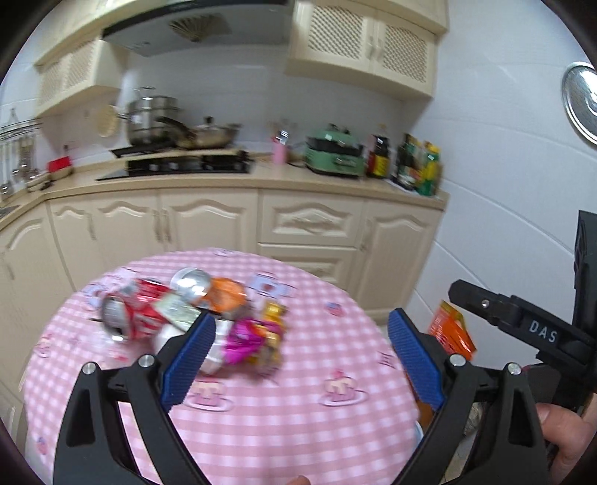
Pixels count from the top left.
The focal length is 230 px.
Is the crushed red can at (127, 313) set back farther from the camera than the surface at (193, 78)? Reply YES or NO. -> NO
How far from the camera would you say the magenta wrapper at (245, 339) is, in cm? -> 21.8 centimetres
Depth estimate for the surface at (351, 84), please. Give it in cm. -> 104.9 centimetres
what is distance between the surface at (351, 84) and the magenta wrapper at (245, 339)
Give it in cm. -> 137.9 centimetres
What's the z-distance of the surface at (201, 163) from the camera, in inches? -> 37.9 inches
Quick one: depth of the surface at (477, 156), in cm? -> 66.7 centimetres
